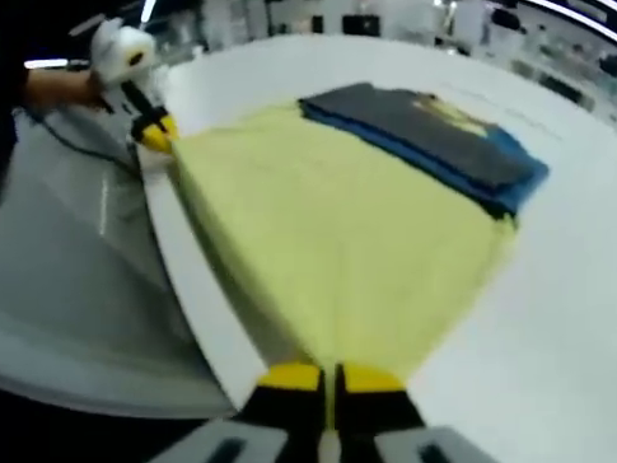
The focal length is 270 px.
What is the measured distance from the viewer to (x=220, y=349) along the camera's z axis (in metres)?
0.136

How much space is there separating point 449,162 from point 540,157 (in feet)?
0.577

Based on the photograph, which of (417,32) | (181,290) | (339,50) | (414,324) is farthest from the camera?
(417,32)

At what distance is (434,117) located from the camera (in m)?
0.310

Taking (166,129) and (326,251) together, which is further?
(166,129)

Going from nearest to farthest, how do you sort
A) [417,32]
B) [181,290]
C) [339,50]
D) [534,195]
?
[181,290] < [534,195] < [339,50] < [417,32]

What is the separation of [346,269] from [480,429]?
0.400ft

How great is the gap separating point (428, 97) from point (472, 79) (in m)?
0.319

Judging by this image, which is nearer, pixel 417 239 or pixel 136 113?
pixel 417 239

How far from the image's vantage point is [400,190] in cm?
21.0

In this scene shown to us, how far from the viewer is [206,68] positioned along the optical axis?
0.858 m

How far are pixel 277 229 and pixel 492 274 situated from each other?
0.498 ft

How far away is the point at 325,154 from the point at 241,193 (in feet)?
0.310

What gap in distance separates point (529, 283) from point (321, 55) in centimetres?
85.5

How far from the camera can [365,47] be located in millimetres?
828

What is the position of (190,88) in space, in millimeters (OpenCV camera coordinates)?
(-336, -400, 619)

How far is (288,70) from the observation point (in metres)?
0.582

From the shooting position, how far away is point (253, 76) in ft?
1.902

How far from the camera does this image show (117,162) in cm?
28.8

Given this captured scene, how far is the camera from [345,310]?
135mm

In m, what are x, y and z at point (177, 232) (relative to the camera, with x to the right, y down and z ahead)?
(-0.111, 0.000, 0.208)

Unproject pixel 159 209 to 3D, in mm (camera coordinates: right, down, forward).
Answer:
(-147, -22, 234)

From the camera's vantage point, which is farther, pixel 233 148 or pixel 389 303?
pixel 233 148
